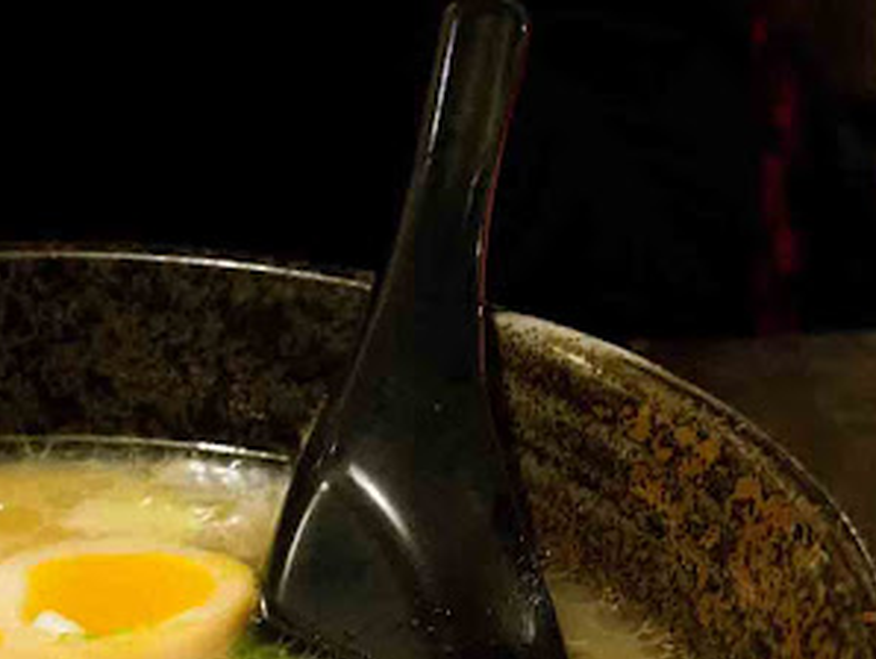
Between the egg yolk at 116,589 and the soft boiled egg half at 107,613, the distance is 6 millimetres.
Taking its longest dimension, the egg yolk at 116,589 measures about 31 millimetres.
